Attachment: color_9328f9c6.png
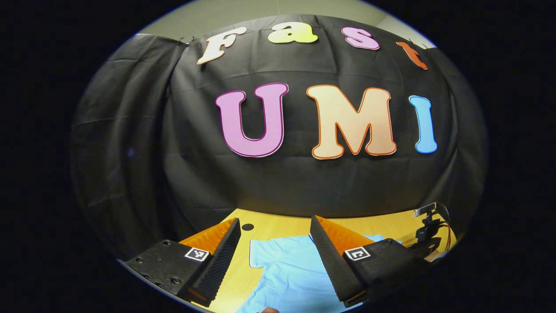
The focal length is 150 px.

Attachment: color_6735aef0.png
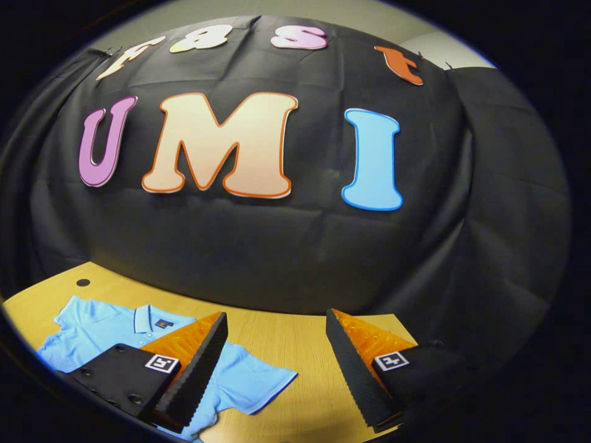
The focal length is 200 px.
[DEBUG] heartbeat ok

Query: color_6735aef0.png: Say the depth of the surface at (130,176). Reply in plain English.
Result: Somewhere near 0.352m.
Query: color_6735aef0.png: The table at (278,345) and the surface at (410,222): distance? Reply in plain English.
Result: Somewhere around 0.466m.
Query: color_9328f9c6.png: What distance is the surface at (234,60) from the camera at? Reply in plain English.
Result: 0.467m, roughly.
